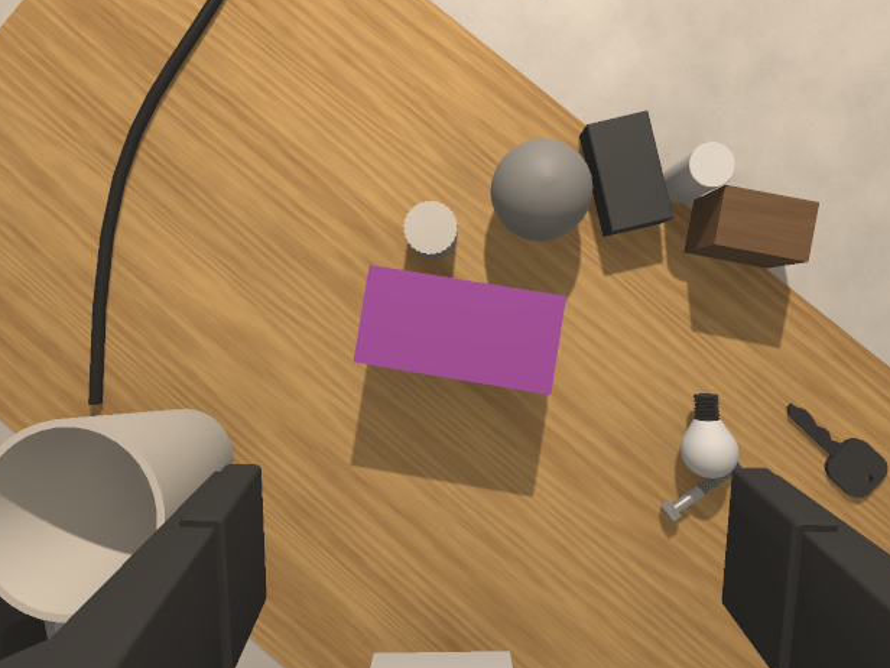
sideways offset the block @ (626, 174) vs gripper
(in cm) Right by 8.2 centimetres.
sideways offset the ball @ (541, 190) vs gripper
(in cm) Right by 3.6 centimetres.
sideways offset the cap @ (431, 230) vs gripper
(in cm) Left by 1.4 centimetres.
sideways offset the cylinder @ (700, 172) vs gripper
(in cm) Right by 11.0 centimetres.
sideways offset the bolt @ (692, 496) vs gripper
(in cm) Right by 11.8 centimetres.
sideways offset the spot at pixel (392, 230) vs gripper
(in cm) Left by 3.5 centimetres.
